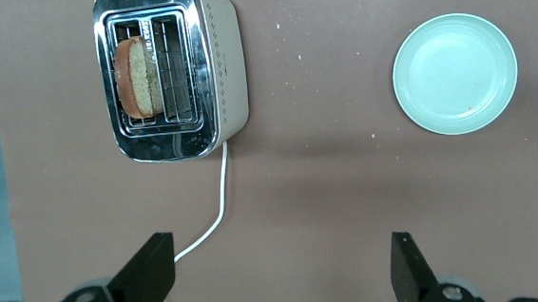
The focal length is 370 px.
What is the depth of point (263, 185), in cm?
68.0
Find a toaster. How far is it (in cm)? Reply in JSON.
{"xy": [186, 25], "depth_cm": 46.8}
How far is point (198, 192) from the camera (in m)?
0.695
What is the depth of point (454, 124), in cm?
61.9
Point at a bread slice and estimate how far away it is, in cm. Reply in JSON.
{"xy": [136, 73], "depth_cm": 44.6}
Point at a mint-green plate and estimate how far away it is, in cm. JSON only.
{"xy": [454, 70], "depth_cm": 61.1}
